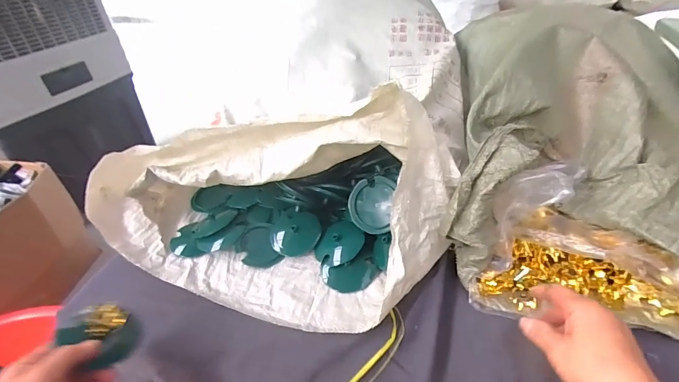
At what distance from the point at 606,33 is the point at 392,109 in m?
0.47

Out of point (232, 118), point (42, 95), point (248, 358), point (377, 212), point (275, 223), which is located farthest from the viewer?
point (42, 95)

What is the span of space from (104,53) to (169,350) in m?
1.38

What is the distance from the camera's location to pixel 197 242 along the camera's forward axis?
21.21 inches

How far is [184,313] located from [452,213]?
1.155 ft

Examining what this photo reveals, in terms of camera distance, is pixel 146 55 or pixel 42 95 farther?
pixel 146 55

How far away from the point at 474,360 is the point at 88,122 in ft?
5.26

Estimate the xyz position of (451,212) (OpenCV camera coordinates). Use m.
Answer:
(0.133, 0.026, 0.421)

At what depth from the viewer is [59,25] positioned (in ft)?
3.88

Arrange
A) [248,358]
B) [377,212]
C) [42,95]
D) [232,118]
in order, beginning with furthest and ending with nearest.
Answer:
1. [42,95]
2. [232,118]
3. [377,212]
4. [248,358]

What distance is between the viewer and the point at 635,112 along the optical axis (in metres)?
0.47

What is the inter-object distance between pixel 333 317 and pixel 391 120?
10.36 inches

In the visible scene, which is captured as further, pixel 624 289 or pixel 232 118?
pixel 232 118

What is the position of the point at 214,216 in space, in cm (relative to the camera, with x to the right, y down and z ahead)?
(-19.8, 4.0, 56.0)

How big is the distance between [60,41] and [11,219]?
668mm

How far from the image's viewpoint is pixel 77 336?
0.34m

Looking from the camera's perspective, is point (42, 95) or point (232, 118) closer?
point (232, 118)

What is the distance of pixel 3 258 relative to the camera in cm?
91.8

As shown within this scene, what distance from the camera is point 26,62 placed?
114.6 centimetres

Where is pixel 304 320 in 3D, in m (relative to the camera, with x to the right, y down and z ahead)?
(-0.043, 0.159, 0.431)

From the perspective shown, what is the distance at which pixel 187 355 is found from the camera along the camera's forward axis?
41.9 cm

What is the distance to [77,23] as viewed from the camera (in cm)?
122.6

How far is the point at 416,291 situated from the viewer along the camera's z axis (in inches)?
17.33
